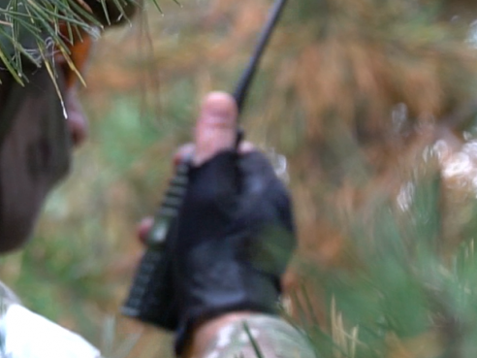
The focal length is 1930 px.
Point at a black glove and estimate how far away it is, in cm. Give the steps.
Pixel: (230, 241)
Endpoints: (180, 354), (253, 152)
Span in pixels = sqrt((253 - 180)^2 + (354 - 152)^2) = 215 px
Real span: about 13.0 cm
Depth = focal length * real span / span in pixels = 1930 * 13.0 / 215 = 116.7 cm
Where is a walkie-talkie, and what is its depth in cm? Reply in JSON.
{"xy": [159, 259], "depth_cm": 119.3}
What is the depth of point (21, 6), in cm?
85.5
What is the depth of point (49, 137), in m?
1.178
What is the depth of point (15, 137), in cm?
114.6
